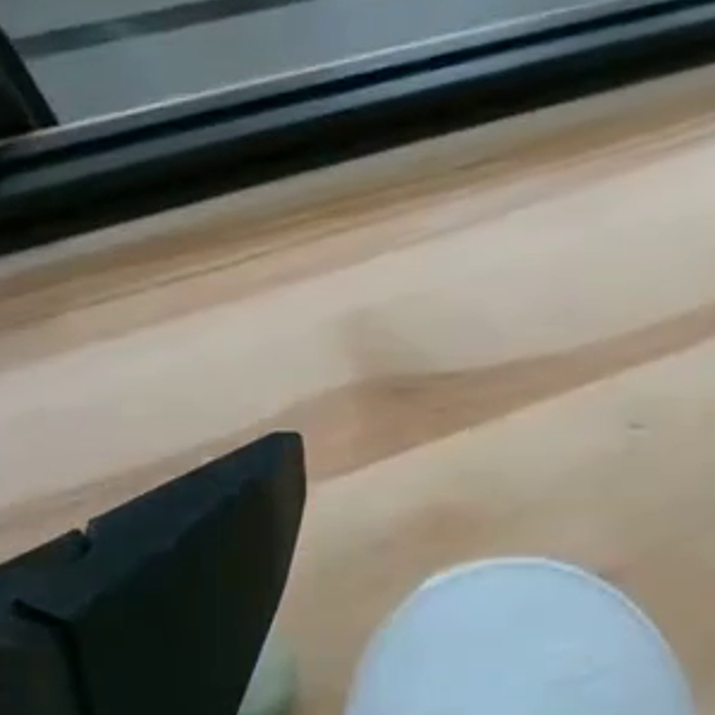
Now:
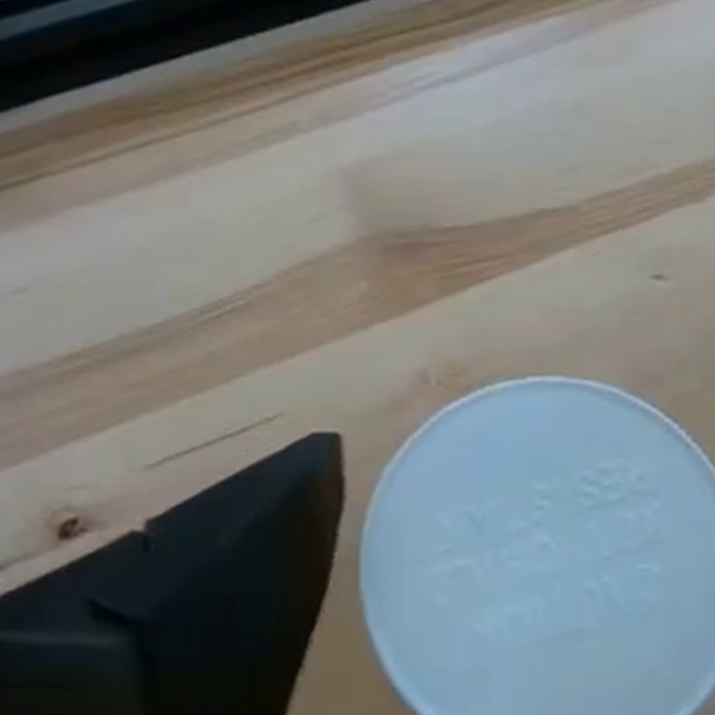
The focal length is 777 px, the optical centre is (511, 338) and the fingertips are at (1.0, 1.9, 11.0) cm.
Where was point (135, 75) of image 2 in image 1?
[155, 219]
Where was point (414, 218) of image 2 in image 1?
[410, 362]
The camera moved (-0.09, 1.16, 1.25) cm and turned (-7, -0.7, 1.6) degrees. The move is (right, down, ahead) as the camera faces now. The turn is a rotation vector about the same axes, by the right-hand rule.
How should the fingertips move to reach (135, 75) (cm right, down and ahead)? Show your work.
Match in image 1: (155, 219)
Lens distortion: small
With the camera's turn undone = (155, 219) rotated by (7, 0.7, -1.6) degrees = (153, 131)
Shift in y = 131 - 75 = 56 px
Pixels from centre = 131 - 338 = -207 px
Depth = (focal length * move down - pixels from centre * move ahead) / shift = (777 * 1.16 - (-207) * 1.25) / 56 = (901.32 - (-258.75)) / 56 = 1160.07 / 56 = 20.7 cm
Right of the camera = (x - centre x) * depth / focal length = (135 - 511) * 20.7 / 777 = -10.0 cm
Down from the camera = (y - centre y) * depth / focal length = (75 - 338) * 20.7 / 777 = -7.0 cm
From the fingertips = (right, down, depth) - fingertips = (-10.0, -7.0, 20.7) - (1.0, 1.9, 11.0) = (-11.0, -8.9, 9.7) cm
Would the fingertips close on that exact spot? no
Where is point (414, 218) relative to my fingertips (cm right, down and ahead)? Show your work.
Match in image 1: (410, 362)
Lens distortion: small
With the camera's turn undone = (410, 362) rotated by (7, 0.7, -1.6) degrees = (419, 270)
Shift in y = 270 - 218 = 52 px
Pixels from centre = 270 - 338 = -68 px
Depth = (focal length * move down - pixels from centre * move ahead) / shift = (777 * 1.16 - (-68) * 1.25) / 52 = (901.32 - (-85)) / 52 = 986.32 / 52 = 19.0 cm
Right of the camera = (x - centre x) * depth / focal length = (414 - 511) * 19.0 / 777 = -2.4 cm
Down from the camera = (y - centre y) * depth / focal length = (218 - 338) * 19.0 / 777 = -2.9 cm
From the fingertips = (right, down, depth) - fingertips = (-2.4, -2.9, 19.0) - (1.0, 1.9, 11.0) = (-3.4, -4.8, 8.0) cm
Would the fingertips close on that exact spot? no
